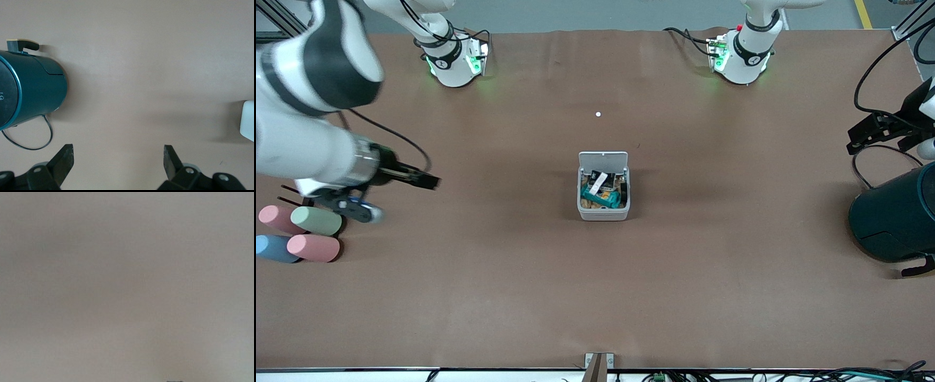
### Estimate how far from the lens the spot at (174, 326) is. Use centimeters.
The depth is 61.2 cm.

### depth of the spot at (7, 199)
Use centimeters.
About 47.9 cm from the camera.

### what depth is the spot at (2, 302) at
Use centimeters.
Depth: 55.8 cm.

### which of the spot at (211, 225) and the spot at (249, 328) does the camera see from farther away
Probably the spot at (249, 328).

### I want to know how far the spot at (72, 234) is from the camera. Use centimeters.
51.5 cm.

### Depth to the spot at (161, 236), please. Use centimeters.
The spot at (161, 236) sits about 53.2 cm away.

